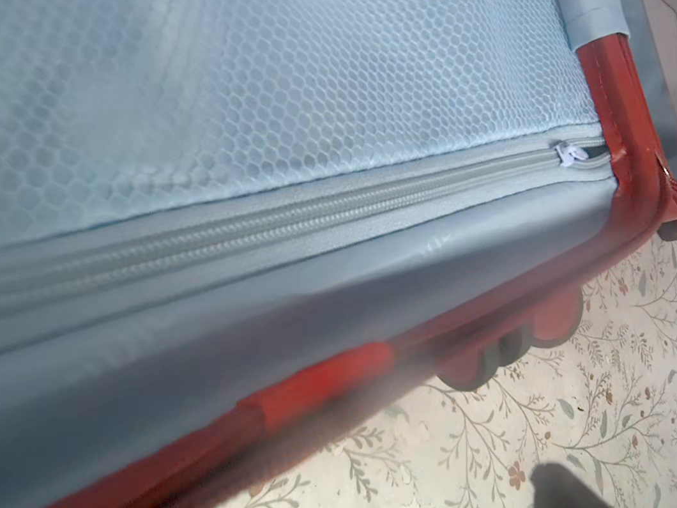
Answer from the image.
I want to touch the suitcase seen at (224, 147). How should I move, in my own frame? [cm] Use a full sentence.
The displacement from the fingertips to the suitcase seen at (224, 147) in the end-effector frame is 2.9 centimetres left, 6.3 centimetres up and 3.3 centimetres forward.
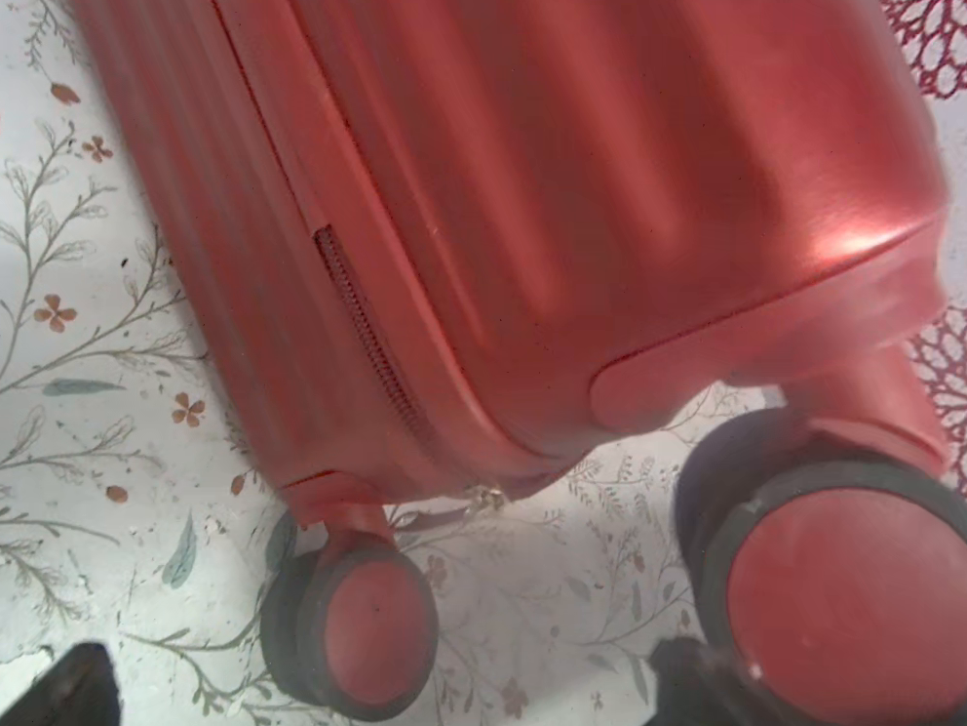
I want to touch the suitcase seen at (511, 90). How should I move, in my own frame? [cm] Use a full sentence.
The displacement from the fingertips to the suitcase seen at (511, 90) in the end-effector frame is 2.4 centimetres right, 6.2 centimetres up and 8.8 centimetres forward.
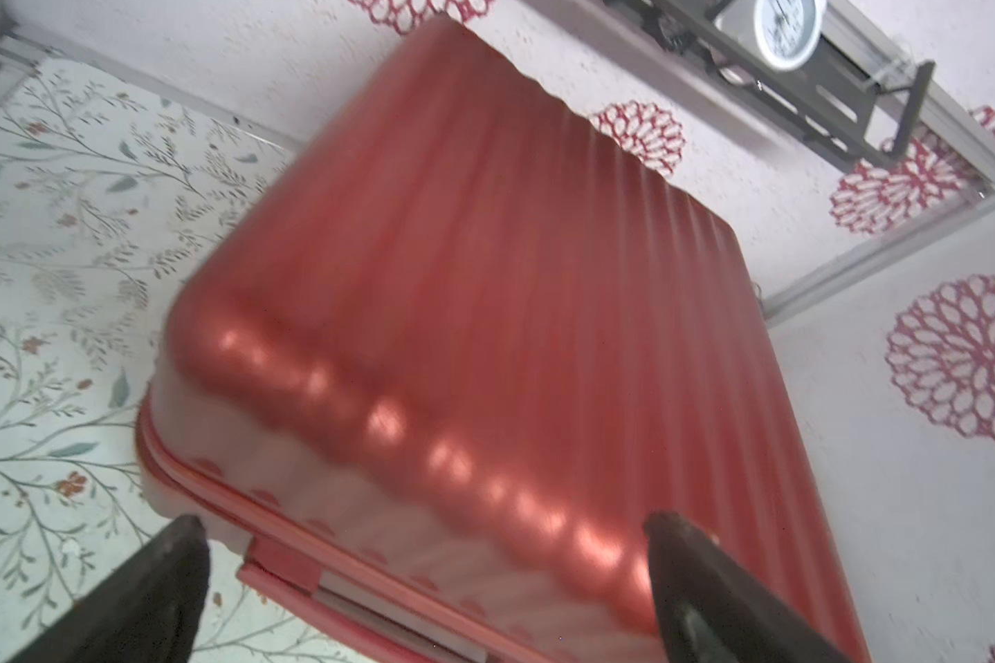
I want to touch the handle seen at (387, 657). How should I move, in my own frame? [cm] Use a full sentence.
The displacement from the fingertips to the handle seen at (387, 657) in the end-effector frame is 3.4 centimetres left, 25.4 centimetres down and 10.1 centimetres forward.
